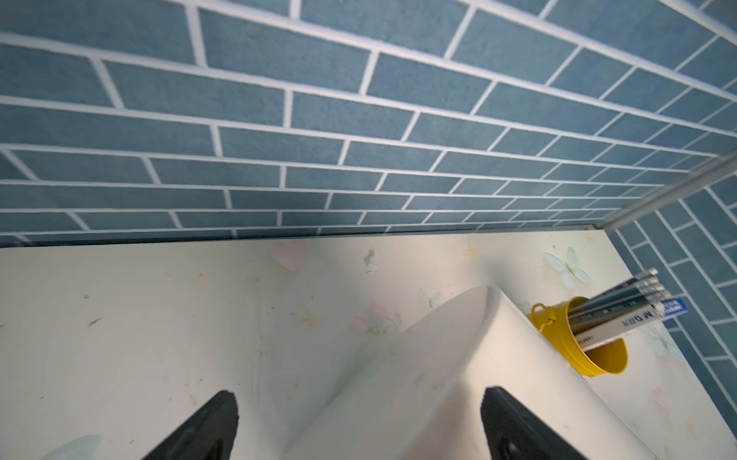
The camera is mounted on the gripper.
The yellow bucket at <605, 360>: how far in front of the fingers, along the direction the hand points?
18.7 cm

State the lateral offset of the yellow bucket at <605, 360> with respect to the gripper tips.
33.7 cm right

